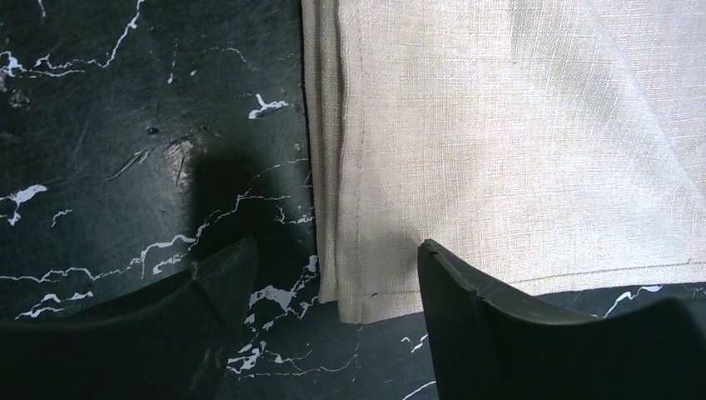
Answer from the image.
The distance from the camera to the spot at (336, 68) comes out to 143 mm.
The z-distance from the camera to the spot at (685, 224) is 193 mm.
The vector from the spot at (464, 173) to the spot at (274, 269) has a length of 94 mm.
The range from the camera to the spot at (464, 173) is 161 mm.
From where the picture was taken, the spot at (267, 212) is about 152 mm away.
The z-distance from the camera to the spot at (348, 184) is 151 mm.
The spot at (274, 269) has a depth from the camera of 157 mm.
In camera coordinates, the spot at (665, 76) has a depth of 179 mm.
